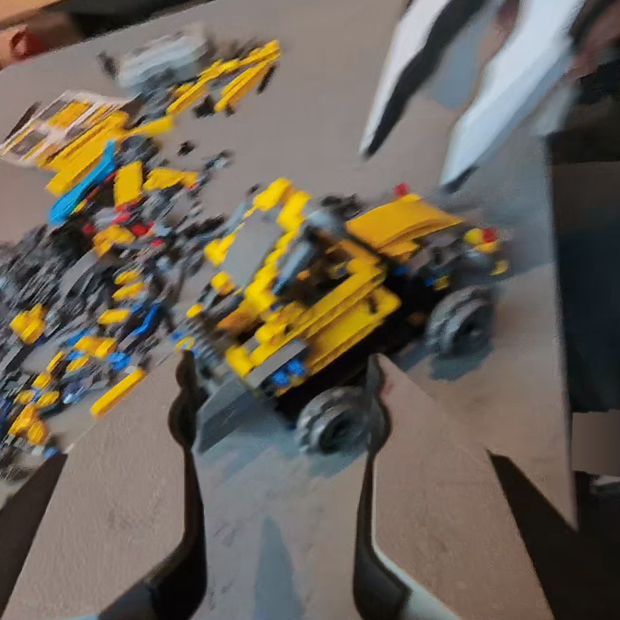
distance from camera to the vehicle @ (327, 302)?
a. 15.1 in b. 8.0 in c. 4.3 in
b
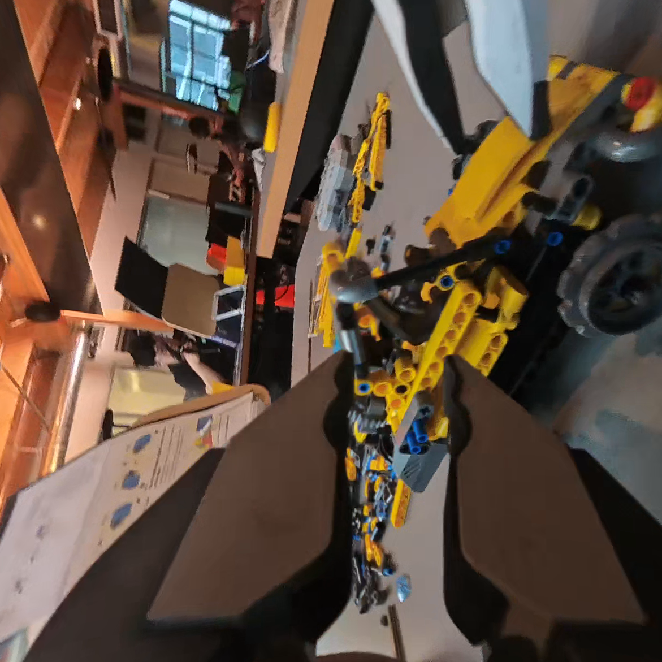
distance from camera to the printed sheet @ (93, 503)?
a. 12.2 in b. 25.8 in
b
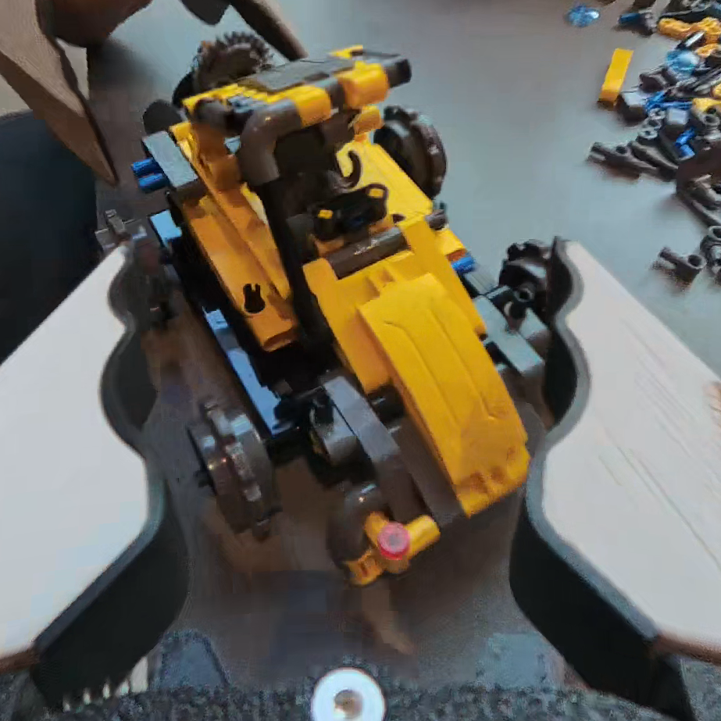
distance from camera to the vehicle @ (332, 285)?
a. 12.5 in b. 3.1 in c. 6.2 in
c
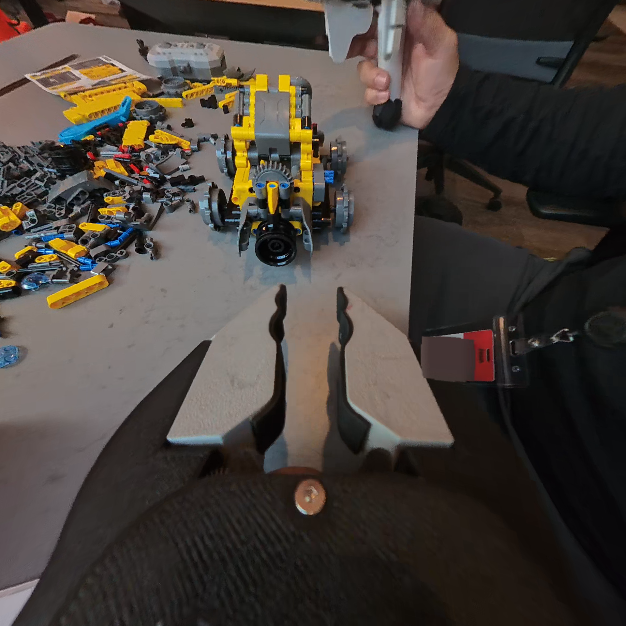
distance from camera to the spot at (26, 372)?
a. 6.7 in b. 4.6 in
a
